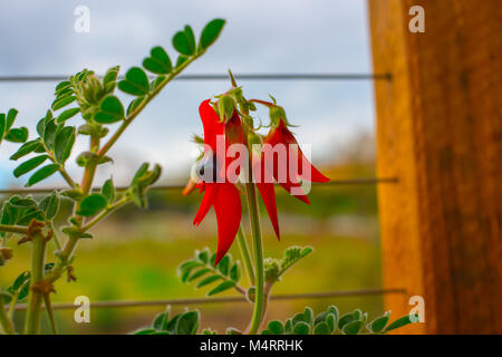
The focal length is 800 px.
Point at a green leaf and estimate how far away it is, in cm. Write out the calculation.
Location: (64, 143)
Edge pixels: (59, 162), (69, 126)
Size in the image = sqrt((69 - 59)^2 + (162 - 126)^2) = 37 px
Actual size: about 1.9 cm
Depth = focal length * actual size / size in the image = 800 * 1.9 / 37 = 41.1 cm
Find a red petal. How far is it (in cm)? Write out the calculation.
Location: (227, 218)
Edge pixels: (215, 264), (230, 183)
Size in the image = sqrt((230 - 215)^2 + (264 - 183)^2) = 82 px
Actual size: about 4.3 cm
Depth = focal length * actual size / size in the image = 800 * 4.3 / 82 = 42.0 cm
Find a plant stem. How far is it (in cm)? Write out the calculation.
Location: (257, 258)
Edge pixels: (252, 183), (257, 331)
Size in the image = sqrt((257 - 252)^2 + (331 - 183)^2) = 148 px
Actual size: about 7.4 cm
Depth = focal length * actual size / size in the image = 800 * 7.4 / 148 = 40.0 cm
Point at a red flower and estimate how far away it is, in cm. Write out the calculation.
Location: (220, 181)
Edge pixels: (208, 99), (219, 261)
Size in the image = sqrt((219 - 208)^2 + (261 - 99)^2) = 162 px
Actual size: about 8.5 cm
Depth = focal length * actual size / size in the image = 800 * 8.5 / 162 = 42.0 cm
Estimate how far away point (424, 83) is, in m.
0.707
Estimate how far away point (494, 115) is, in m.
0.687
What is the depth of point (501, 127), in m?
0.684
